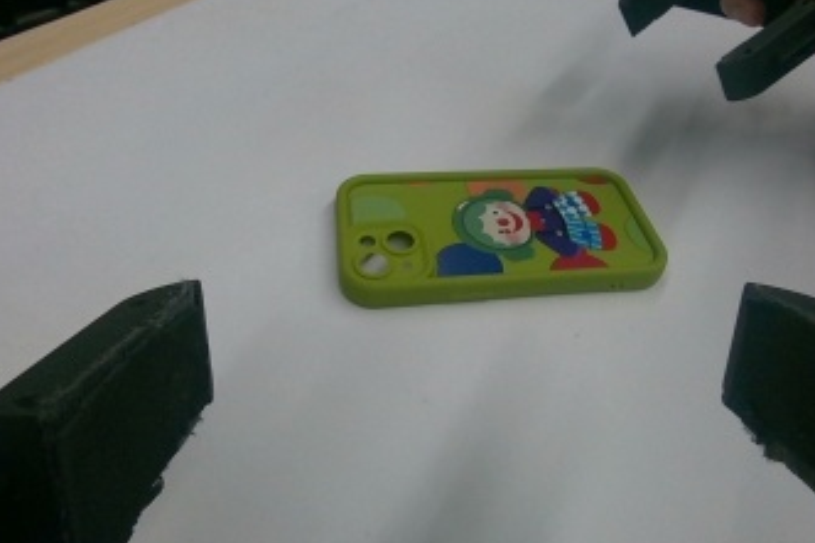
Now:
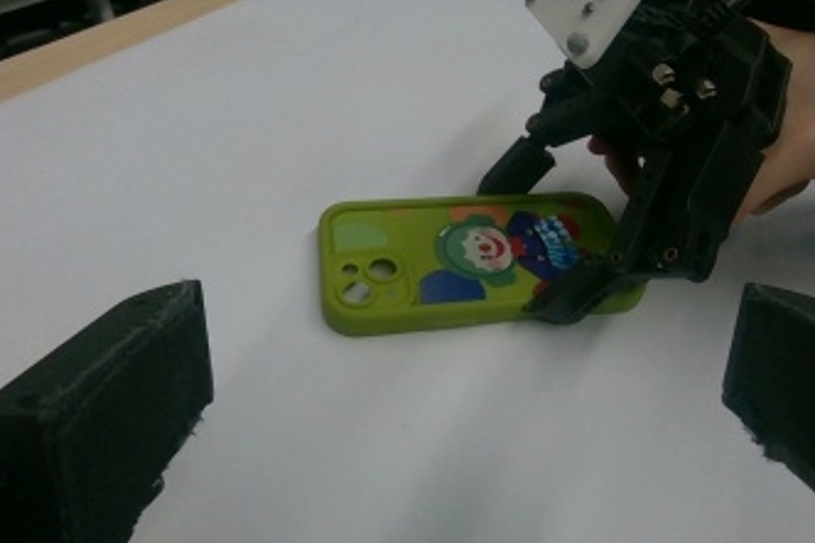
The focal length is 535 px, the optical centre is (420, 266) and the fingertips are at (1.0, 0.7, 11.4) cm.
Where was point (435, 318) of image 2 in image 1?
[453, 290]
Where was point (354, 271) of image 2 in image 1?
[372, 243]
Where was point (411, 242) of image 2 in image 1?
[428, 215]
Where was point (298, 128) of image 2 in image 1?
[313, 102]
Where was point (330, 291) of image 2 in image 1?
[347, 262]
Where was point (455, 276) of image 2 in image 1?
[472, 249]
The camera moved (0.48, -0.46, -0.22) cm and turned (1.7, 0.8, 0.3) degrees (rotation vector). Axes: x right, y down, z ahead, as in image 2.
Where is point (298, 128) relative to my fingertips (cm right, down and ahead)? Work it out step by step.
Match in image 1: (313, 102)
Lens distortion: small
With the camera's turn undone = (313, 102) rotated by (-1.7, -0.8, -0.3) degrees = (305, 119)
Parallax in y = 119 - 128 = -9 px, too small to triangulate
Estimated depth: about 33.6 cm
Right of the camera = (x - centre x) * depth / focal length = (298 - 420) * 33.6 / 535 = -7.7 cm
Down from the camera = (y - centre y) * depth / focal length = (128 - 266) * 33.6 / 535 = -8.7 cm
From the fingertips = (right, down, depth) - fingertips = (-7.7, -8.7, 33.6) - (1.0, 0.7, 11.4) = (-8.7, -9.4, 22.2) cm
Between the fingers? no
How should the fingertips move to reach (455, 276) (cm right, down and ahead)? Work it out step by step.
Match in image 1: (472, 249)
Lens distortion: small, but the point shifts too little to triangulate reliably
Estimated depth: about 24.4 cm
Right of the camera = (x - centre x) * depth / focal length = (455 - 420) * 24.4 / 535 = 1.6 cm
Down from the camera = (y - centre y) * depth / focal length = (276 - 266) * 24.4 / 535 = 0.5 cm
From the fingertips = (right, down, depth) - fingertips = (1.6, 0.5, 24.4) - (1.0, 0.7, 11.4) = (0.6, -0.2, 13.0) cm
Between the fingers? no
